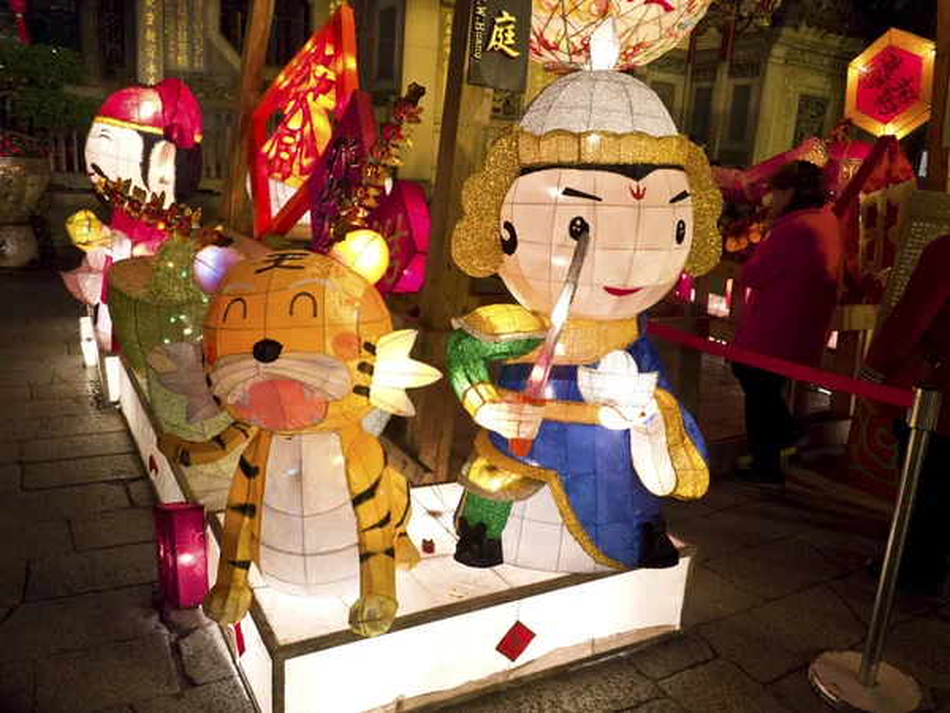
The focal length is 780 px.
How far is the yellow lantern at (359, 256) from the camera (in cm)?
245.5
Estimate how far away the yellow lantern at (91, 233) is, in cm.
503.5
